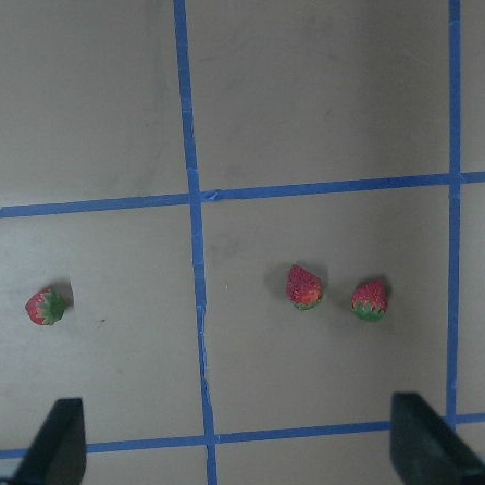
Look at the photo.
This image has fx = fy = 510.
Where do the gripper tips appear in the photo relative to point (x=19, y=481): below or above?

above

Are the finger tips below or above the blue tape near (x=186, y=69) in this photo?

below

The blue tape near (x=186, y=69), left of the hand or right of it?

left

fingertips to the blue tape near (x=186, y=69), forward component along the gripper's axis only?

29.6 cm

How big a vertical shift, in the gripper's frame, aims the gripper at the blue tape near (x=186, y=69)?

16.4 cm up

